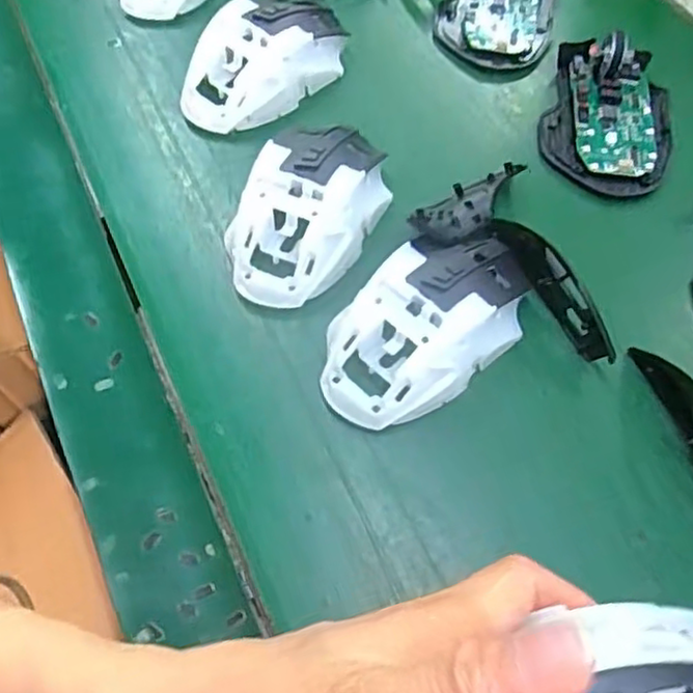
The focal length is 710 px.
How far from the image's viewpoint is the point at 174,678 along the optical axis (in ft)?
0.607

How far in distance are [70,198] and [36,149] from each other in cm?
4.4

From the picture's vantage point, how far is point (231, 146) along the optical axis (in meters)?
0.413

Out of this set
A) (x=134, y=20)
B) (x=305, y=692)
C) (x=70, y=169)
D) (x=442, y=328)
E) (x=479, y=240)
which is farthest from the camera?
(x=134, y=20)

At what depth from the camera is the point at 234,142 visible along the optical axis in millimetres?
414

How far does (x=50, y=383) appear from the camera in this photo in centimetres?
33.9

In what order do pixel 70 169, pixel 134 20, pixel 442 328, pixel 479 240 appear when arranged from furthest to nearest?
pixel 134 20 → pixel 70 169 → pixel 479 240 → pixel 442 328

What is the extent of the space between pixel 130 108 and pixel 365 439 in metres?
0.249

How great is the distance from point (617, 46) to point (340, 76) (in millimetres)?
165

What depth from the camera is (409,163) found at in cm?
40.4

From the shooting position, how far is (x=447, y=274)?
1.058 ft

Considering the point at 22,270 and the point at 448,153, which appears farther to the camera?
the point at 448,153

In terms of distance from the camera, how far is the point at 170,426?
1.063 feet

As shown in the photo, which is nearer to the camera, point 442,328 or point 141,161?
point 442,328

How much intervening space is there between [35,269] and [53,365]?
0.059 metres

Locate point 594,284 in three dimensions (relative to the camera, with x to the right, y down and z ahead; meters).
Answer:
(0.129, -0.032, 0.371)

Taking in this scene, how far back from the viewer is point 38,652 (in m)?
0.206

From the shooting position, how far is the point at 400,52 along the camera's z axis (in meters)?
0.453

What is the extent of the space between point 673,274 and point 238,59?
26.6cm

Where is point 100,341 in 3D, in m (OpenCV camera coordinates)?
(-0.120, -0.002, 0.348)

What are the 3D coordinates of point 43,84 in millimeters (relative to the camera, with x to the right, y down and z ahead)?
(-186, -161, 437)

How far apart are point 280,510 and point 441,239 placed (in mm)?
149

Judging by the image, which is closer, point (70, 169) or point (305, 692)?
point (305, 692)
